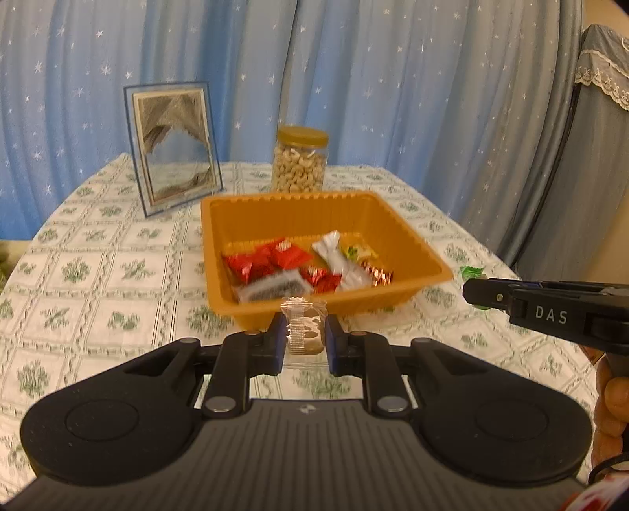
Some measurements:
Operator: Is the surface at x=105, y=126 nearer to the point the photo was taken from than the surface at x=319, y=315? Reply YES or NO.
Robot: NO
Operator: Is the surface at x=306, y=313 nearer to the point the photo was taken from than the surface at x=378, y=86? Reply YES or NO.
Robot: YES
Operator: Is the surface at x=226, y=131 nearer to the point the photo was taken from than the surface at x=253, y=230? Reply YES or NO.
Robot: NO
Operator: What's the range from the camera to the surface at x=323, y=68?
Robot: It's about 27.8in away.
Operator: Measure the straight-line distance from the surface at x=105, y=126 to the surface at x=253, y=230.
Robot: Around 23.2in.
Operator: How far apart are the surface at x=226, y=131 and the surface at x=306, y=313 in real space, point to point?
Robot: It comes to 27.4in.
